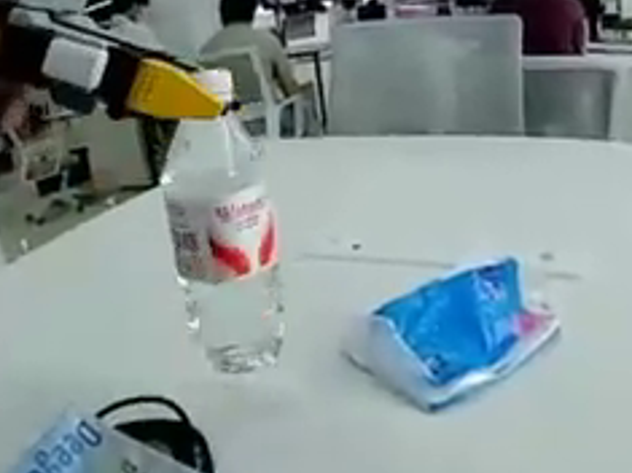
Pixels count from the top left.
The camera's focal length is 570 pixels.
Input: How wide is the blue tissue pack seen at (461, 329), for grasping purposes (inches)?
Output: I'd put it at 3.4 in.
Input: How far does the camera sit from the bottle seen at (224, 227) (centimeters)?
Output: I'd say 30.3 cm.
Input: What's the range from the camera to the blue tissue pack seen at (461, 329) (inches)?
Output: 15.7 in from the camera.
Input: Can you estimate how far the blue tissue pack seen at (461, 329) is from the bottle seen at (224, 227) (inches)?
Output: That's roughly 7.3 in.
